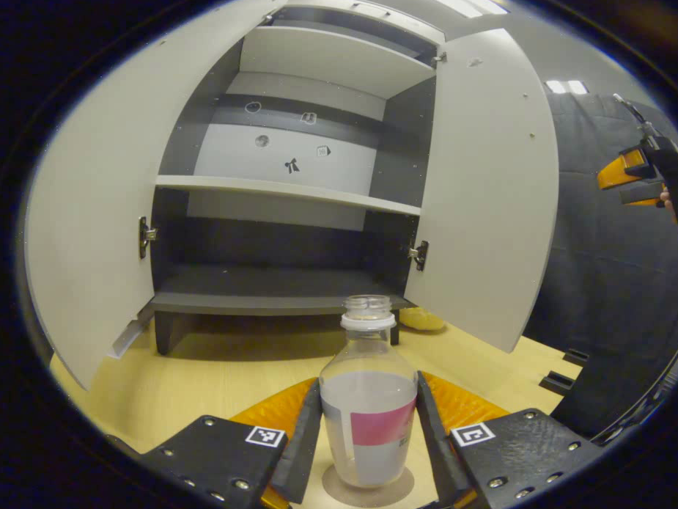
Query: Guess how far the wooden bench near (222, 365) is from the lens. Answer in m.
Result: About 0.339 m
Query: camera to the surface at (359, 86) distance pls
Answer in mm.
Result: About 559 mm
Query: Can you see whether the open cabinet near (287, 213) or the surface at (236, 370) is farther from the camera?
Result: The open cabinet near (287, 213)
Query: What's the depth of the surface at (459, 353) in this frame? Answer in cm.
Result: About 45.4 cm
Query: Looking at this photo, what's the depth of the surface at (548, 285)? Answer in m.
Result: About 0.801 m
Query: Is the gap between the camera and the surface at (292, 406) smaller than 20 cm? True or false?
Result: True
